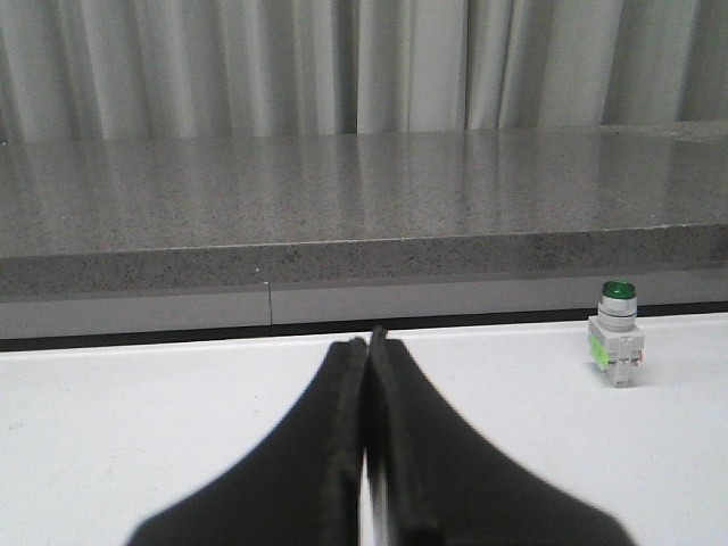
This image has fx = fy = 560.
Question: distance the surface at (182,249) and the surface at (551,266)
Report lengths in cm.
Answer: Around 34.0 cm

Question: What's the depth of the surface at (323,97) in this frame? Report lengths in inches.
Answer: Around 43.3 in

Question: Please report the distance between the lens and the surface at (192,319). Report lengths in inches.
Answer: Around 21.3 in

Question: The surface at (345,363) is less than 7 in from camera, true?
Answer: Yes

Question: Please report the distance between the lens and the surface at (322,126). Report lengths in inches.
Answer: Around 44.3 in

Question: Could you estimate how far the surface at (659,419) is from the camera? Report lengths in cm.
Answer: Around 41.0 cm

